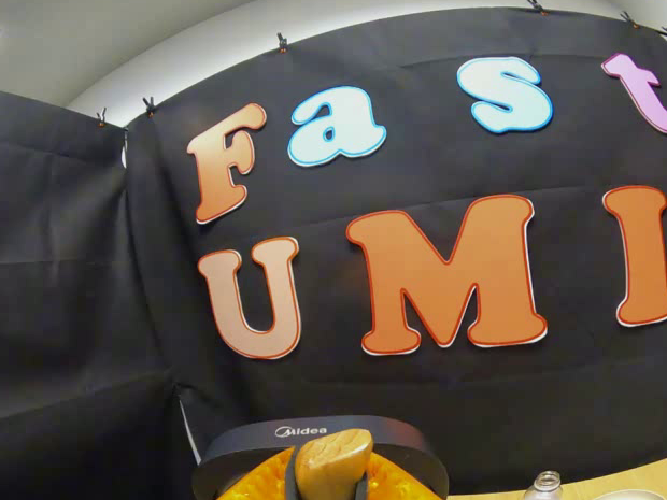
depth of the point at (132, 273)
Round it.
=> ~92 cm
How far is the point at (446, 297) to the point at (341, 275)? Round it.
=> ~22 cm
need distance the point at (132, 273) to the point at (181, 173)
Round it.
=> ~37 cm
Given 27 cm, is the point at (446, 297) nearer the camera than that? Reply YES or NO.
=> NO
Check whether the point at (181, 173) lies at a greater depth than the point at (526, 195). Reply YES or NO.
=> YES
From the camera's viewpoint, is the point at (504, 260) closer in than the point at (273, 395)? Reply YES or NO.
=> YES
distance from the point at (504, 260) to the point at (526, 195)? Round it.
=> ~16 cm
How far does the camera sit from the point at (341, 275)? Round it.
=> ~70 cm
